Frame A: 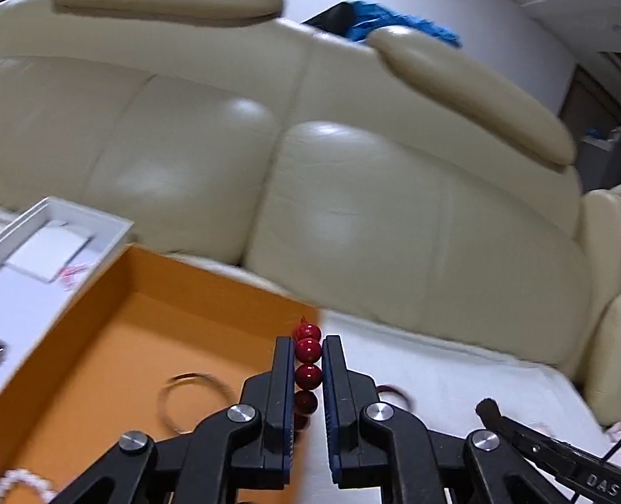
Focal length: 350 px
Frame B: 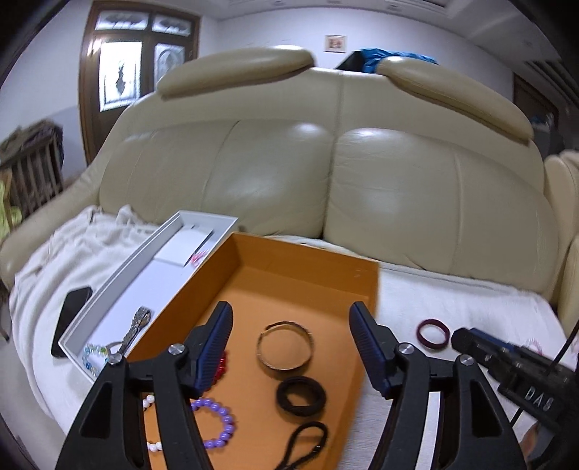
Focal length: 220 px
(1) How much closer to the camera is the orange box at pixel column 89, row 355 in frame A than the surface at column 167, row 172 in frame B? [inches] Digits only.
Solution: 7.7
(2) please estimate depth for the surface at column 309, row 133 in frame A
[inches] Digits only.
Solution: 20.1
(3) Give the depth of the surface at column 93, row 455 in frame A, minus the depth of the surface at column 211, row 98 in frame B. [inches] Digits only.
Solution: -13.1
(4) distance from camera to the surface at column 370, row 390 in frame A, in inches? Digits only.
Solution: 3.6
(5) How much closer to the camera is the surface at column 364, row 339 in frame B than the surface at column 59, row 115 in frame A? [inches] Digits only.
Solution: 11.9
